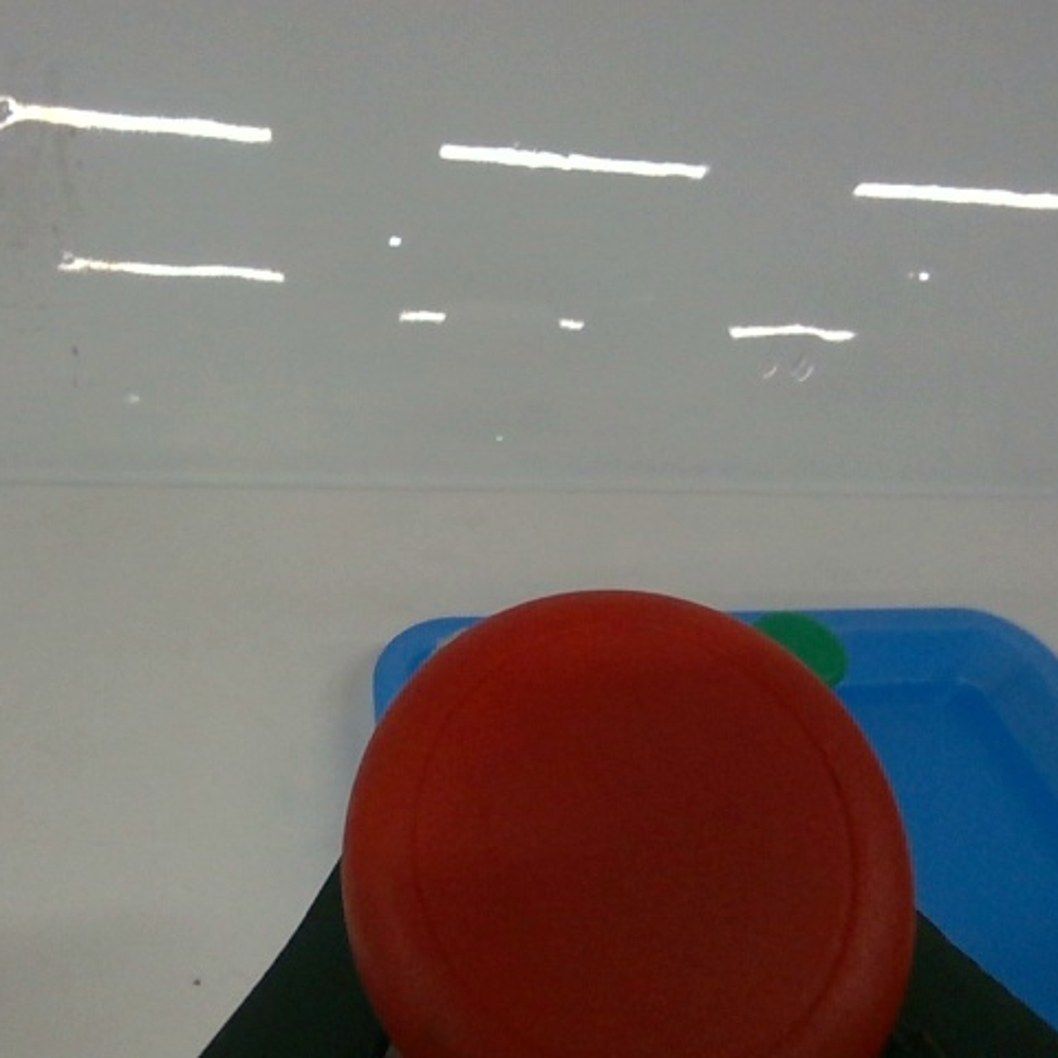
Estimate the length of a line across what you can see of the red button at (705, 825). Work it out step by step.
Actual span ≈ 4.1 cm
Opposite edges: (347, 825), (900, 825)
Span in the image = 900 − 347 = 553 px
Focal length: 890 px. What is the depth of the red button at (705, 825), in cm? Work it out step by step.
Distance = focal length × actual span ÷ span in the image = 890 × 4.1 ÷ 553 = 6.6 cm
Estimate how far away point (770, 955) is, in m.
0.060
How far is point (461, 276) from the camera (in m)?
0.494
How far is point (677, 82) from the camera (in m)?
0.475
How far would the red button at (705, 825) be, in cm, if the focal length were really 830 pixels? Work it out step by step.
Distance = focal length × actual span ÷ span in the image = 830 × 4.1 ÷ 553 = 6.2 cm
